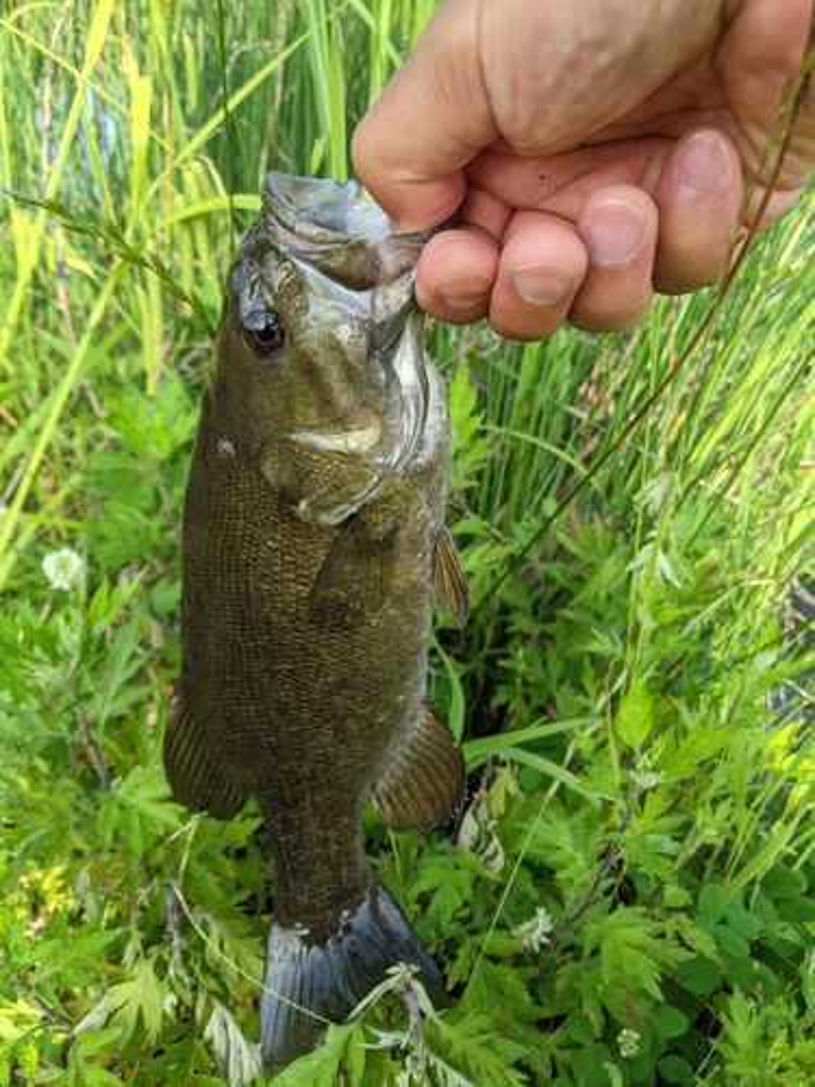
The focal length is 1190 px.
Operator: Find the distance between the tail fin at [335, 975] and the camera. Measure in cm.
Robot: 27.6 cm.
